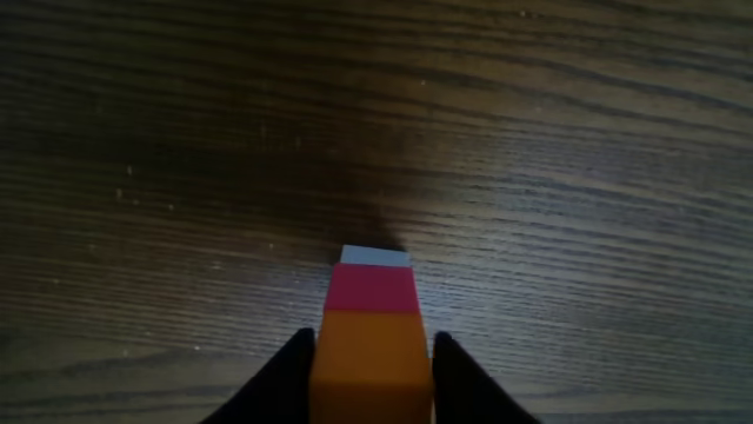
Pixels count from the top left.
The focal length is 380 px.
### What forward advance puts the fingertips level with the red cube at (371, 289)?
2.4 cm.

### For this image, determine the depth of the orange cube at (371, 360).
8.8 cm.

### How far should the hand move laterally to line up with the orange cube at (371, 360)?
0.1 cm right.

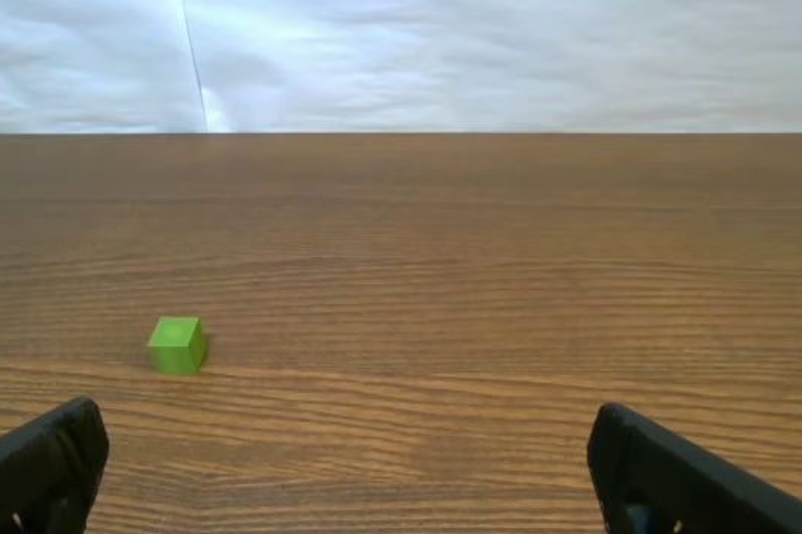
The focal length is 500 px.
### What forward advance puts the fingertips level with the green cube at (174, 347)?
18.1 cm.

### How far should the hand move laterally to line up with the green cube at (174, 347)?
11.1 cm left.

